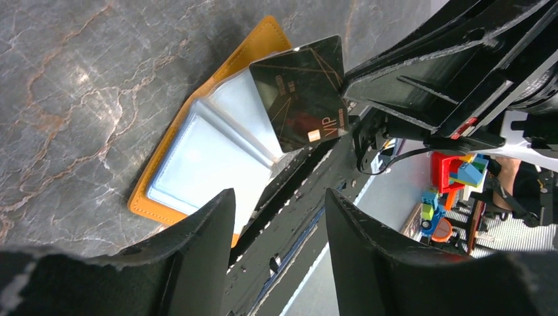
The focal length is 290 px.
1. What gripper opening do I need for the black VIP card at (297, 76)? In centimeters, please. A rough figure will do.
Approximately 5 cm
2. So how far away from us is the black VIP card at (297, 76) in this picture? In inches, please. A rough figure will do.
Approximately 7 in
